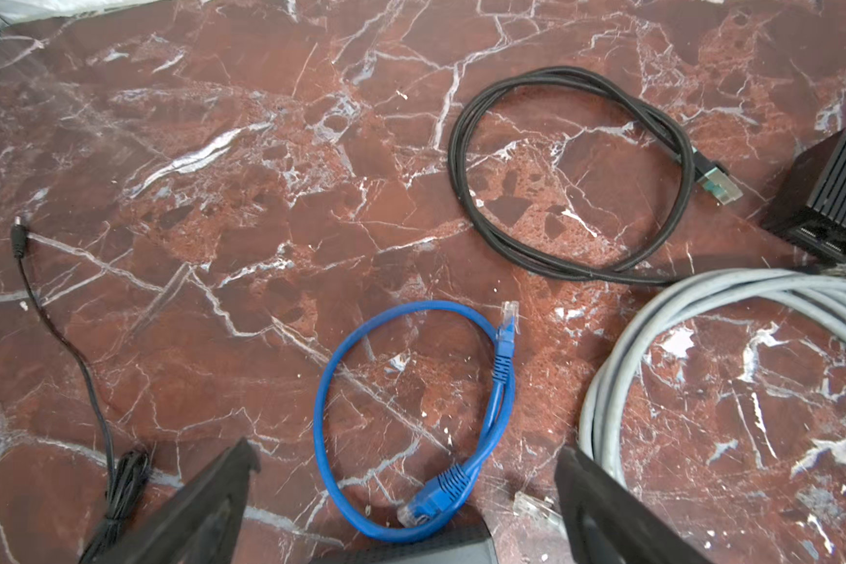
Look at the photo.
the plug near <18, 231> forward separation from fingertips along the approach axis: 7.3 in
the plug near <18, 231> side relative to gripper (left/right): left
